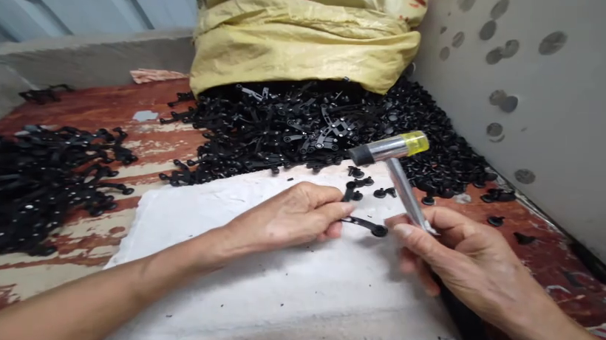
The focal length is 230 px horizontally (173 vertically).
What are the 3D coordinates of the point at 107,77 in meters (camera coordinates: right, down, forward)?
(-0.518, -0.324, 0.651)

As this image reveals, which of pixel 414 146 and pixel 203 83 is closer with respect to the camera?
pixel 414 146

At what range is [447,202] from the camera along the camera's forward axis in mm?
299

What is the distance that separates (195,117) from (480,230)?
0.52 metres

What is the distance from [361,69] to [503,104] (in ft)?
0.68

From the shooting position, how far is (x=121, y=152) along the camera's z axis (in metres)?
0.42

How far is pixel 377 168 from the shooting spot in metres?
0.32

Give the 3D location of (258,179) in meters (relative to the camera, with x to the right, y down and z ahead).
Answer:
(-0.063, 0.018, 0.329)

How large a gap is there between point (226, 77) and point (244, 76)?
45 millimetres

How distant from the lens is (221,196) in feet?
1.03

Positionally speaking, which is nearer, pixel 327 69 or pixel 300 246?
pixel 300 246

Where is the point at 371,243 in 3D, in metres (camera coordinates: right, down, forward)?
(0.075, 0.107, 0.244)

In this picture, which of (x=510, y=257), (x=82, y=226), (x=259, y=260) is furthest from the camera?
(x=82, y=226)

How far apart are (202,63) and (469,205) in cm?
55.3

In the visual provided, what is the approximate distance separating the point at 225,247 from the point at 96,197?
0.30 metres

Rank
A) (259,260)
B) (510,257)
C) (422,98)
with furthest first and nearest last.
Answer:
1. (422,98)
2. (259,260)
3. (510,257)

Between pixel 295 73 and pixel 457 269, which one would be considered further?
pixel 295 73

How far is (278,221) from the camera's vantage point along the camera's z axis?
16.4 centimetres

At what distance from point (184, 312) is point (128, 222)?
0.19 meters

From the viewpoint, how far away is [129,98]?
60.2cm

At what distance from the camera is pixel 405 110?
417 millimetres

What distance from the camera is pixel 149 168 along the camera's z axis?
39.7 centimetres

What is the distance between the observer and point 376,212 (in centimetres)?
27.5
